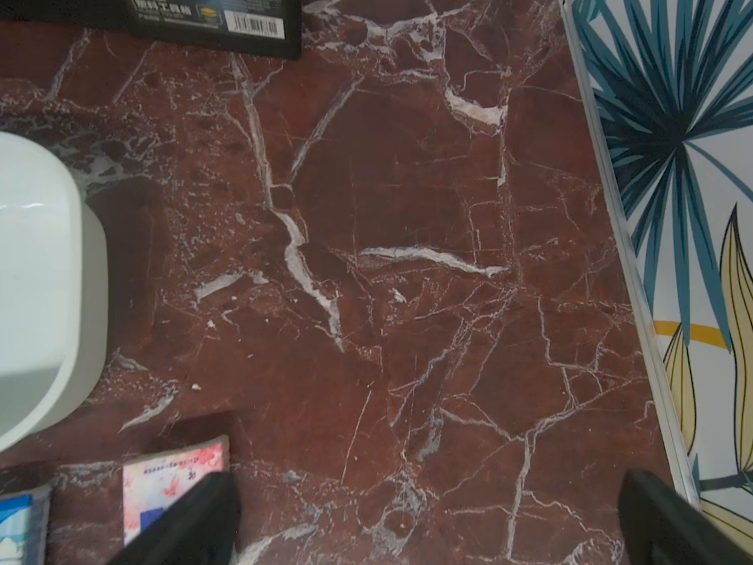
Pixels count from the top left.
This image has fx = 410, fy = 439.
Compared with the fingertips, the pink pack sits off to the side by 15.4 cm to the left.
The separation between the fingertips and the box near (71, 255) measures 23.8 cm.
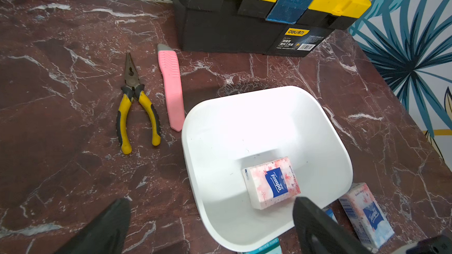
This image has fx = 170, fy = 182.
Compared with the fingertips, the pink utility knife near (171, 88) sits off to the side by 6.6 cm to the left.
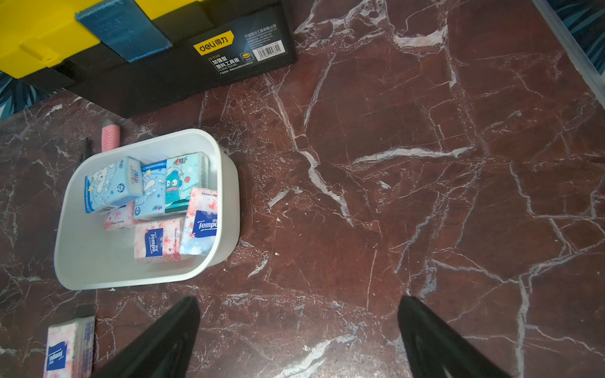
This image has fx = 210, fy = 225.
Compared with the fingertips, the pink bar near (111, 139) sits off to the side by 32.9 cm to the left.
